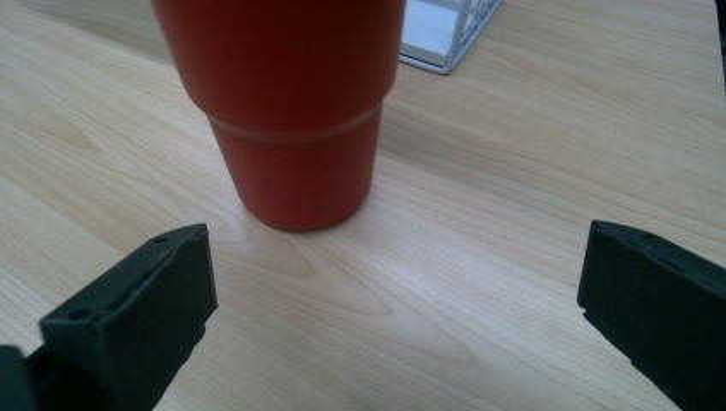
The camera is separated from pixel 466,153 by 23.1 cm.
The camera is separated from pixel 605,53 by 31.4 cm.
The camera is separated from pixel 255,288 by 17.1 cm.
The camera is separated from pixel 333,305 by 16.8 cm.
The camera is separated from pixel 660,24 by 35.3 cm.
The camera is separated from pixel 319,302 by 16.9 cm.
